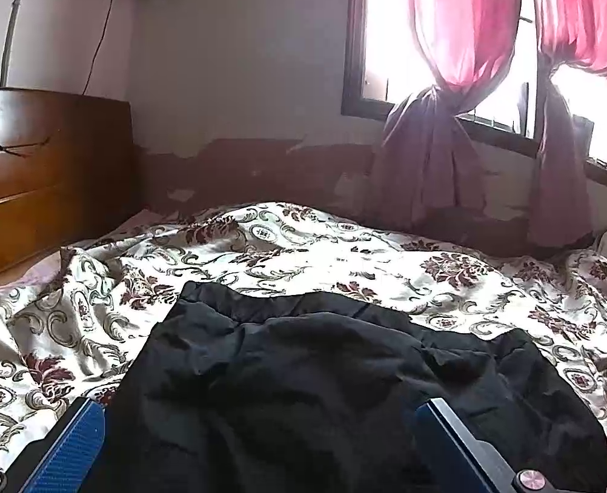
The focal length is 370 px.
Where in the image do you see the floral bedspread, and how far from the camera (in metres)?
(508,285), 0.790 metres

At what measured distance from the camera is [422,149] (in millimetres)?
1398

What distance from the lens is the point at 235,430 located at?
0.285 metres

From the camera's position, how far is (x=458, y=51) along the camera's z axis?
132.1cm

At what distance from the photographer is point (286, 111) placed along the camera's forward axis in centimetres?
150.6

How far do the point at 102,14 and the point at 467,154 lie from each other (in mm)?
1603

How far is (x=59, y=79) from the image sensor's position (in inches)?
40.11

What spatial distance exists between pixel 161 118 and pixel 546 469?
173.8cm

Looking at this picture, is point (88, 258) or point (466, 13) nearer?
point (88, 258)

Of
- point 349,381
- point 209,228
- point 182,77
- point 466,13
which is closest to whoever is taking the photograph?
point 349,381

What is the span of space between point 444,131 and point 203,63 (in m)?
1.050

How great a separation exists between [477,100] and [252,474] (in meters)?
1.626

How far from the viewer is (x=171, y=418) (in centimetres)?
28.3

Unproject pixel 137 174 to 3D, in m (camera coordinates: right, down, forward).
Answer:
(-0.745, -0.350, 1.579)

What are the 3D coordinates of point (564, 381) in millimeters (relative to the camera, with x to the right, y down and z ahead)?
(333, 151, 363)

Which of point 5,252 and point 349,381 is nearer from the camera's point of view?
point 349,381

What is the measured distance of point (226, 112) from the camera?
1523mm

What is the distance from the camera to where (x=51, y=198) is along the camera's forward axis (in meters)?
0.964
